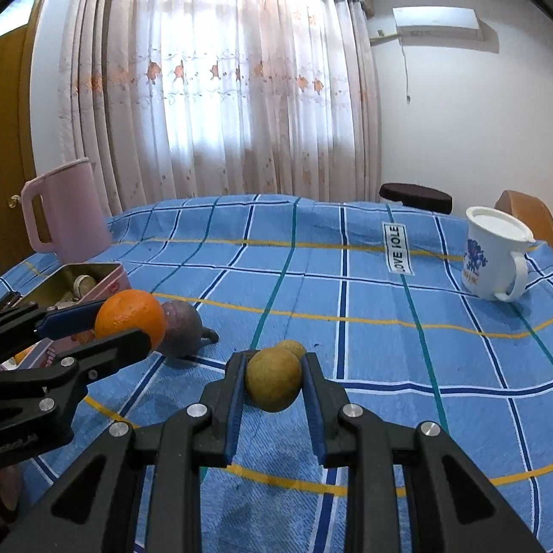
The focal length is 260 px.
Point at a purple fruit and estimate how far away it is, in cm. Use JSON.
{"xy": [184, 337], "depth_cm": 19.7}
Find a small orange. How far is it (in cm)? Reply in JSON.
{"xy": [130, 309], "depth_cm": 13.2}
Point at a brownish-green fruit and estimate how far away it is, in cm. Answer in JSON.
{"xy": [274, 369], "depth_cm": 10.6}
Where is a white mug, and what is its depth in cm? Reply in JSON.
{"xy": [486, 263], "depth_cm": 22.8}
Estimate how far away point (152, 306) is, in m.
0.14
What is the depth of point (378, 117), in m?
1.83
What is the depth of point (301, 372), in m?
0.11
